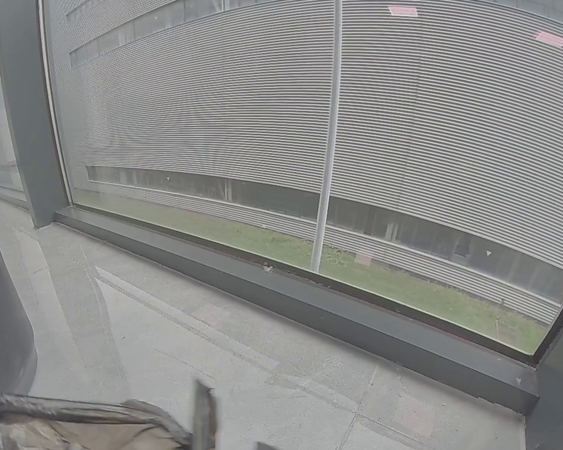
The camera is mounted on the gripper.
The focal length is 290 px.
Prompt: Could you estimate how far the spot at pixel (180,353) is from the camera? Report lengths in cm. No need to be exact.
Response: 34 cm.

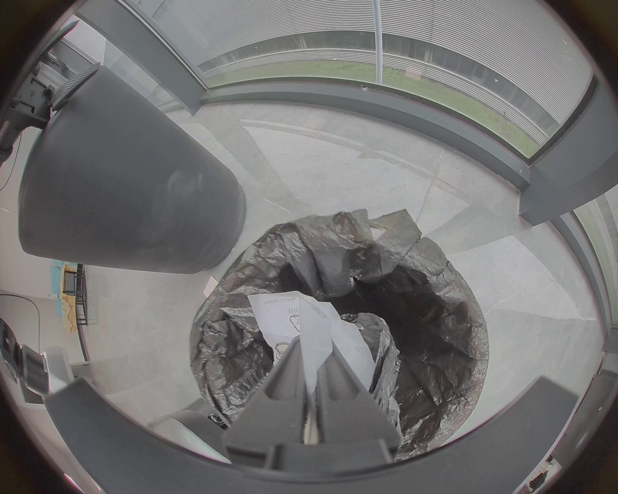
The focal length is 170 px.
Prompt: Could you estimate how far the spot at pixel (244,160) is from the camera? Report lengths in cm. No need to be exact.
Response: 41 cm.

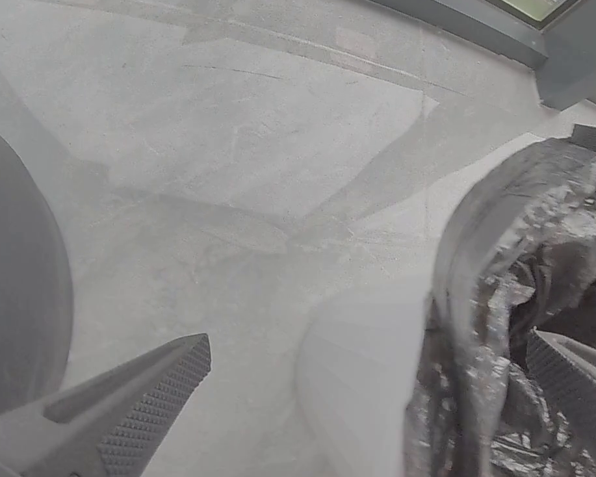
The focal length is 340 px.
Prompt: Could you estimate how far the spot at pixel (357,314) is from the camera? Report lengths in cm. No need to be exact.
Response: 34 cm.

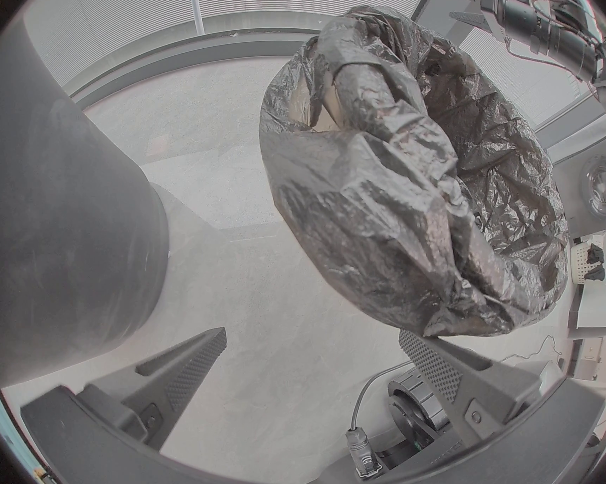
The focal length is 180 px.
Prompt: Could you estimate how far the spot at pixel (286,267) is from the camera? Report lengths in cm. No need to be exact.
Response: 28 cm.

